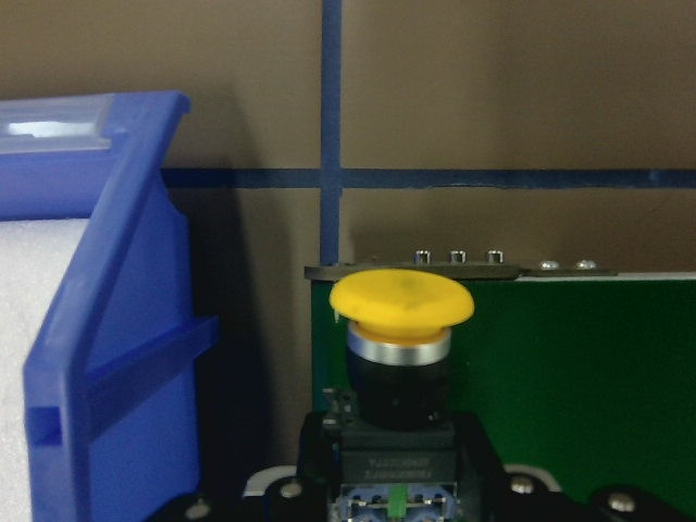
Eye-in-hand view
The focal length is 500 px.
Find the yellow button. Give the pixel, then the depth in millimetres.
402,299, 143 millimetres
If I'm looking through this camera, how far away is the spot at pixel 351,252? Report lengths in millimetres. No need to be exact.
259
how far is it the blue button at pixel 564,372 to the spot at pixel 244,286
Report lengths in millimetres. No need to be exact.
Blue button not visible.
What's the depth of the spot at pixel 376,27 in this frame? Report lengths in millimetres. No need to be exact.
253
